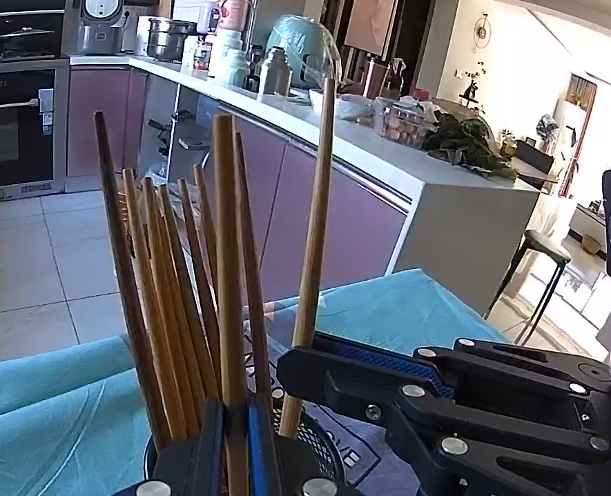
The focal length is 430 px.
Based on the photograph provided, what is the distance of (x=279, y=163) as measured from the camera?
108.5cm

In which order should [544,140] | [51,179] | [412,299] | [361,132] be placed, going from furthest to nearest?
[544,140] > [51,179] > [361,132] > [412,299]

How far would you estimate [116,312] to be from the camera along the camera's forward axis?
1.397m

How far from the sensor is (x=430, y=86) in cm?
436.6

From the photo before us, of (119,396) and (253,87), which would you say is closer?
(119,396)

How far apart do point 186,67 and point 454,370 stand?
1906mm

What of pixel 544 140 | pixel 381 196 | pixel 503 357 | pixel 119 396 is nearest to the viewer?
pixel 503 357

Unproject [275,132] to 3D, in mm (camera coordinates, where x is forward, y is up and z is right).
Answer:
(1084, 303, -70)

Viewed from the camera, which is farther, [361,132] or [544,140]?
[544,140]

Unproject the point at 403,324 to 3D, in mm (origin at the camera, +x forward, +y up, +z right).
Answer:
(476, -85, 114)

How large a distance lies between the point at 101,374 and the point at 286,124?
2.784ft

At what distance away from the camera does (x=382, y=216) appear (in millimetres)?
829

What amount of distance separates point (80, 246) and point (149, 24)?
3.873 ft

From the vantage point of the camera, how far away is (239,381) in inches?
4.54

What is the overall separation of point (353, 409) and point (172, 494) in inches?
3.36

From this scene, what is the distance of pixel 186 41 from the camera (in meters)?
1.755

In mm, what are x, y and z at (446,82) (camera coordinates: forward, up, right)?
(4340, 1859, 1619)

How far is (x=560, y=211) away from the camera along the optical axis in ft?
14.206

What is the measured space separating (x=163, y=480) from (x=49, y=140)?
233.0cm

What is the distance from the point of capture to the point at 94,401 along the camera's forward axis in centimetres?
26.9

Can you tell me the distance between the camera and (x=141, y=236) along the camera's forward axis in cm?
16.0

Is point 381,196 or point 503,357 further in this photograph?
point 381,196

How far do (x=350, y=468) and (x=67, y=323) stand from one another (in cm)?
130.5
